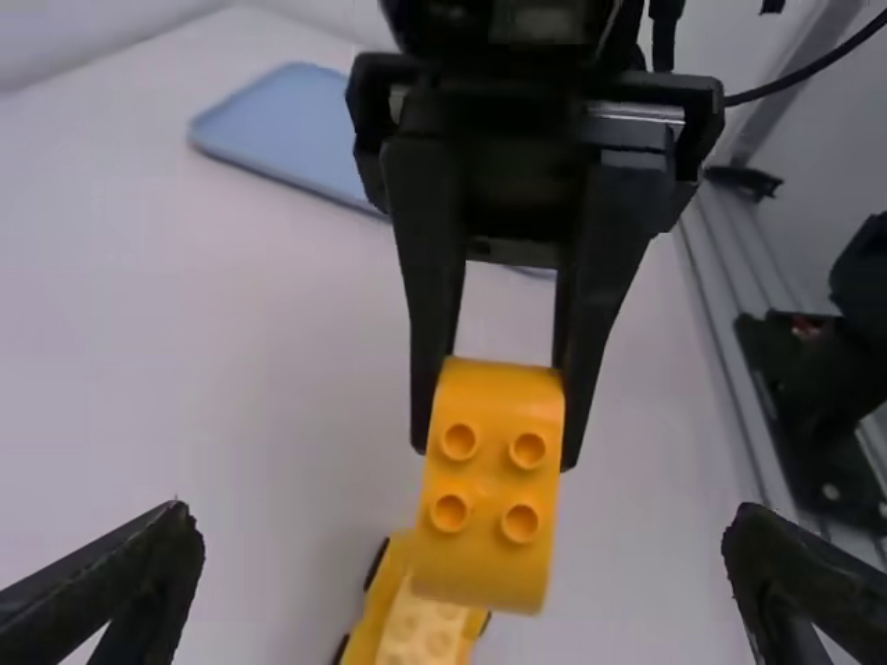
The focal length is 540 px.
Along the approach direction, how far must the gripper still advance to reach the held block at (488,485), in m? 0.025 m
